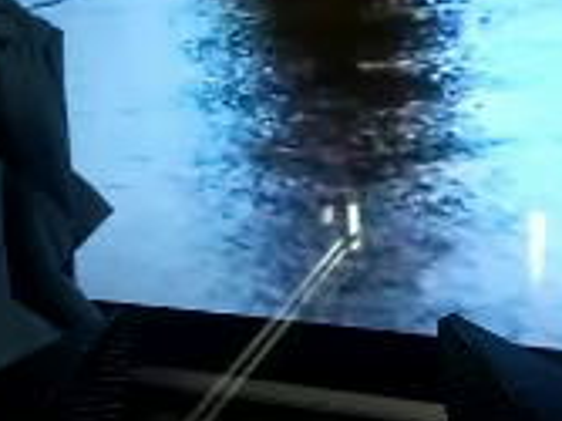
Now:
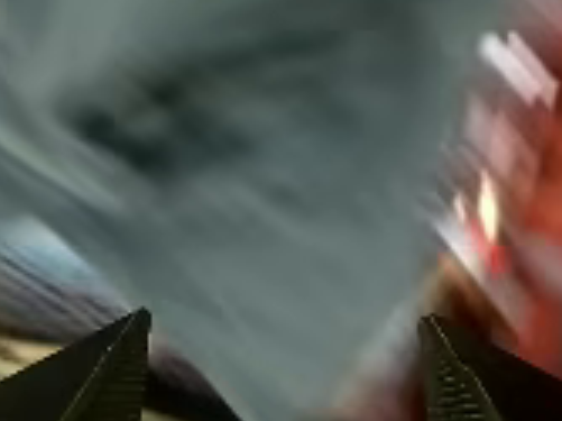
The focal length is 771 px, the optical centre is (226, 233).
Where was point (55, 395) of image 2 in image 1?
on the gripper
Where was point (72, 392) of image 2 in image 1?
on the gripper
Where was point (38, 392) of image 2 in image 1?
on the gripper
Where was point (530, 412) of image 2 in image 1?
on the gripper
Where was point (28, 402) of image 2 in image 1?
on the gripper
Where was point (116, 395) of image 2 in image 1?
on the gripper
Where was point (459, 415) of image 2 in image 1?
on the gripper
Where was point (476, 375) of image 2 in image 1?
on the gripper
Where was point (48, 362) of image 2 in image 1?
on the gripper
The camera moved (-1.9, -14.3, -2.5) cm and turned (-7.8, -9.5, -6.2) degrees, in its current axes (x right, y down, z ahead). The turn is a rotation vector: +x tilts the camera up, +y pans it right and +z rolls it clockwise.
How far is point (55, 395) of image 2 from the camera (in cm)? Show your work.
In image 1: it moves with the camera, so can't triangulate
Depth ≈ 12.0 cm
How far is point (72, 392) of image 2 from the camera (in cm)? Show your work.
In image 1: it moves with the camera, so can't triangulate
Depth ≈ 12.3 cm
